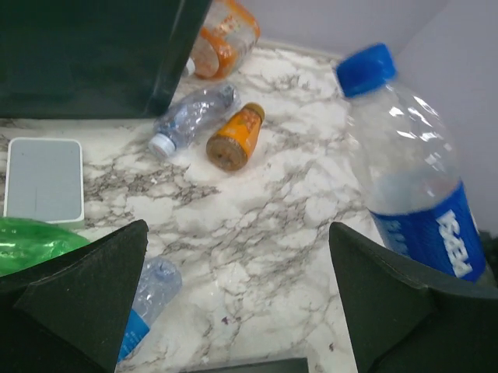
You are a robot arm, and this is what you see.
(1) Is it correct to say that the orange bottle at (230, 147) sits farther from the camera than the green bottle at (29, 242)?
Solution: yes
(2) After exchanging the two side halves of this picture, would the left half contain the green bottle at (29, 242)?
Solution: no
(3) Which side of the orange bottle at (230, 147), left or right from the camera's view, is farther from the green bottle at (29, 242) for a hand to reach in?
Solution: right
